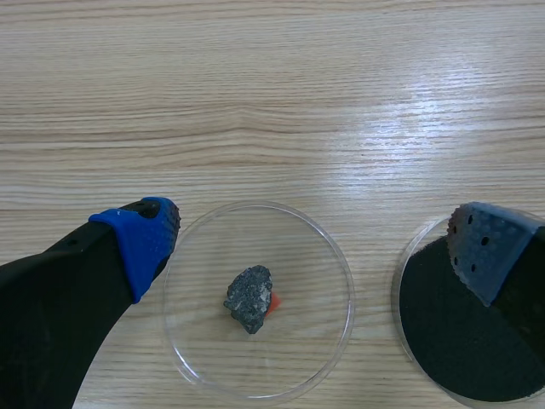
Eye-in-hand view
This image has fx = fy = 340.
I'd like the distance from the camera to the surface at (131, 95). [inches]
7.6 inches
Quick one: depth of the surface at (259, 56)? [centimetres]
19.3 centimetres
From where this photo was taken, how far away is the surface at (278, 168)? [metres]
0.182 metres
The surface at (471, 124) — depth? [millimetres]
183 millimetres
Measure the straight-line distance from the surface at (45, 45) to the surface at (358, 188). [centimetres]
20.4 centimetres
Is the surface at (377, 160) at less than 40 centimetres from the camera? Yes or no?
yes
